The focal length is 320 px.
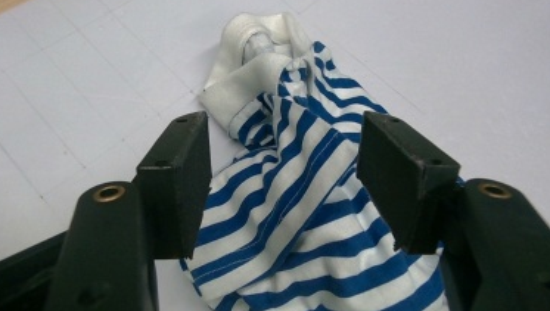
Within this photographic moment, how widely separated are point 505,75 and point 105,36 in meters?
0.332

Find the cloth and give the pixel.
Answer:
(303, 202)

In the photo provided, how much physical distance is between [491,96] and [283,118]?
20.0 cm

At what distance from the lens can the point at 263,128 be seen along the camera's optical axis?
0.689ft

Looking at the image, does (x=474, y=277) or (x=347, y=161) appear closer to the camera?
(x=474, y=277)

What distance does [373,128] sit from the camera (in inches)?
4.10

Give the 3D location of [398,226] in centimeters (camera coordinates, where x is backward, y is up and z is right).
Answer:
(-9.1, -2.0, 3.5)

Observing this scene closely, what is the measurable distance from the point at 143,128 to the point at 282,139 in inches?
4.38

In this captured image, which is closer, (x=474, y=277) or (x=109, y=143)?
(x=474, y=277)

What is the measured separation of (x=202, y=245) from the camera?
6.57 inches

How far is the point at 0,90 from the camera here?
222 millimetres

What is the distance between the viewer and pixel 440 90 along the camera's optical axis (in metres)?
0.262

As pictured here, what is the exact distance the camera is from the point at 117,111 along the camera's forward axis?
0.225 m

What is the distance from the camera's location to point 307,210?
0.476 feet

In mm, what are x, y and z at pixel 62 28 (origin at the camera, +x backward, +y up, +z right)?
(-247, 100, -167)

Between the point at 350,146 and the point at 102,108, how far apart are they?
0.180 meters

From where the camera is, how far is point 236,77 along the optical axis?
0.208 metres

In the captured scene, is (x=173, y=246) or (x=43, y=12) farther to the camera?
(x=43, y=12)
